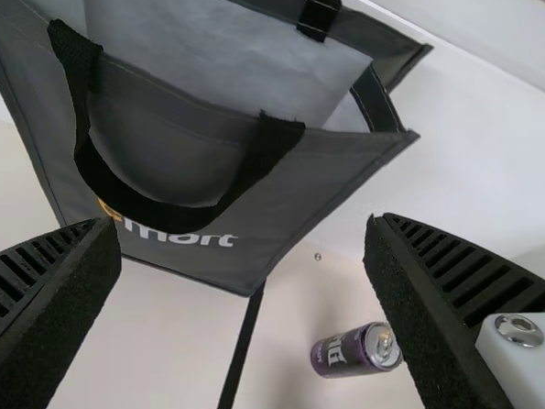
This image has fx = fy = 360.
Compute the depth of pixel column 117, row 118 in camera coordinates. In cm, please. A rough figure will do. Roughly 23cm
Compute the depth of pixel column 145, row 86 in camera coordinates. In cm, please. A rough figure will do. Roughly 19cm
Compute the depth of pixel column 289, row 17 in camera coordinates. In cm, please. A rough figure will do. Roughly 28cm
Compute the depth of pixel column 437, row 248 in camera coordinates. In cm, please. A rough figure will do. Roughly 9cm
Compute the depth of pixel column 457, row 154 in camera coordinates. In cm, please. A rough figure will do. Roughly 40cm
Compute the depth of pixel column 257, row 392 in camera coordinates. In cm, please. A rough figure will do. Roughly 50cm
